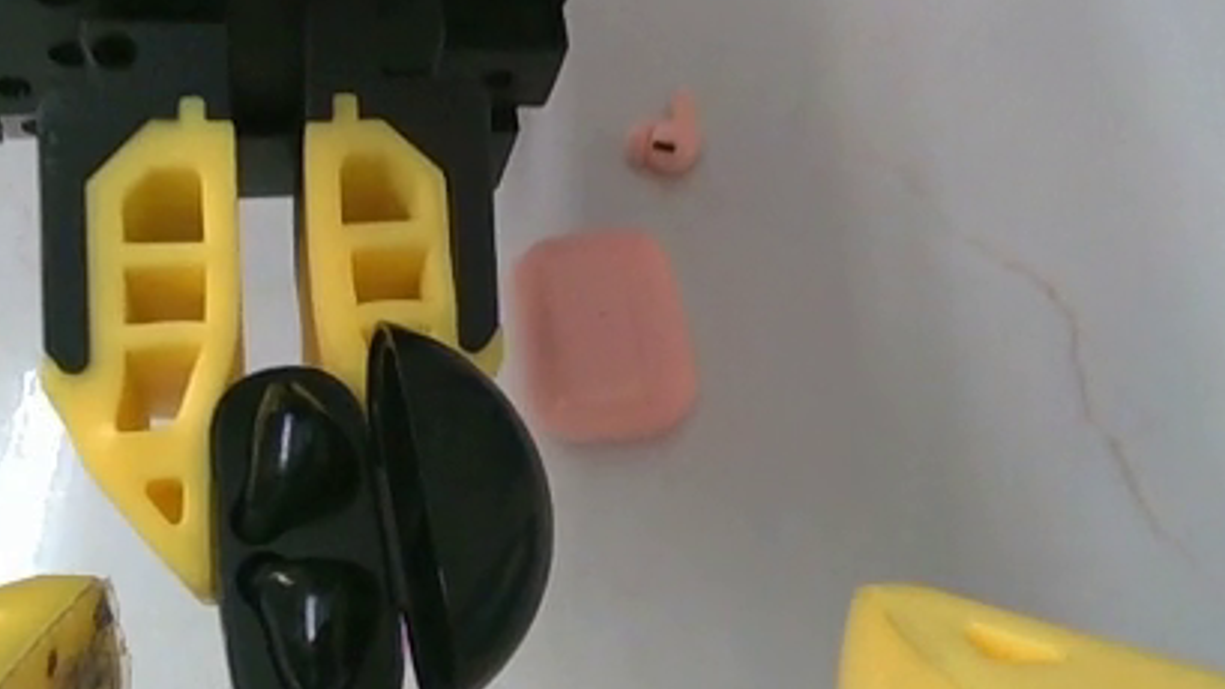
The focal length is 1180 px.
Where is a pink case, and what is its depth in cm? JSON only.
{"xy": [609, 372], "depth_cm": 30.5}
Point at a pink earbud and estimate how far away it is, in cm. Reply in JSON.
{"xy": [663, 148], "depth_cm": 35.4}
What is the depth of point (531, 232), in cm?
35.1
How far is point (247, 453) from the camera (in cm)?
14.9
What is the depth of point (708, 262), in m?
0.343
